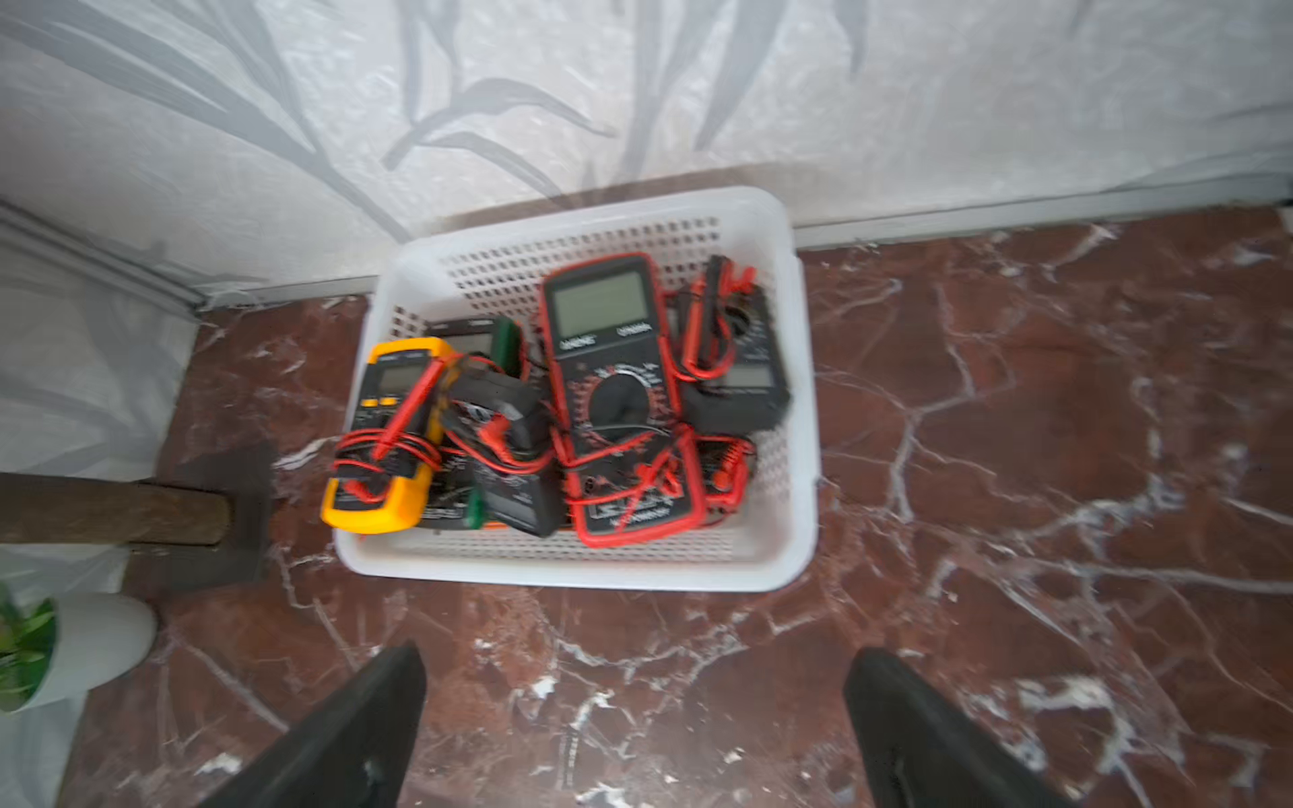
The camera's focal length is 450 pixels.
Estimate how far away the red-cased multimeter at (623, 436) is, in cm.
29.2
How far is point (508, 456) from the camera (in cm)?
27.6
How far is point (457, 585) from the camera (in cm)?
42.7
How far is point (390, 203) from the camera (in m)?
0.460
